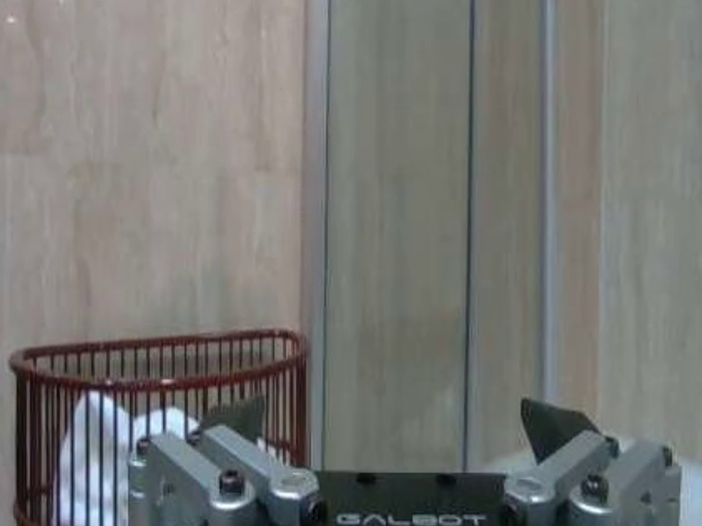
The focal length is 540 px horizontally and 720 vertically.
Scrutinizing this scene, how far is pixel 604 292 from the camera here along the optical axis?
137.7cm

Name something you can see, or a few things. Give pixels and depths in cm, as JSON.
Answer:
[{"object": "hamper", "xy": [93, 476], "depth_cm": 64.7}]

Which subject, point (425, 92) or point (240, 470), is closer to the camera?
point (240, 470)

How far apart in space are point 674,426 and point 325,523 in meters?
1.35

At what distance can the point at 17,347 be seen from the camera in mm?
757

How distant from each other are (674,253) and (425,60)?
857 millimetres

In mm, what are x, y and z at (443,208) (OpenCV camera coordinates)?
(121, -53, 691)

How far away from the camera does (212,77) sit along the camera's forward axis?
0.88 m

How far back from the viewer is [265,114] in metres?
0.93

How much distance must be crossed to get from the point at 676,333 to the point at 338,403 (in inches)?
32.96

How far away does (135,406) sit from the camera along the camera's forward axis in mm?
633

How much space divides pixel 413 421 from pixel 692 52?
1.00 metres

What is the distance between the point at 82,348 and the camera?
0.78 m

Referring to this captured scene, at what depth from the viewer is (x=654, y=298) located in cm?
127.5

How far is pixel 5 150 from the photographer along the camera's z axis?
2.432 feet

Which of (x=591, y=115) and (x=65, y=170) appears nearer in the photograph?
(x=65, y=170)

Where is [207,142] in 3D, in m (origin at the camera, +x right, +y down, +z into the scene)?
(-0.231, -0.148, 0.878)

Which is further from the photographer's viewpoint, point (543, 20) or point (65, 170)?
point (65, 170)
